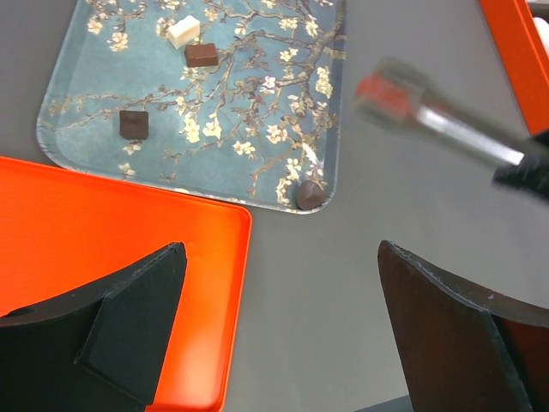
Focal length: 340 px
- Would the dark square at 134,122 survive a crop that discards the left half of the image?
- no
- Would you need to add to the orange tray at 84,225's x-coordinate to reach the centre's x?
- yes
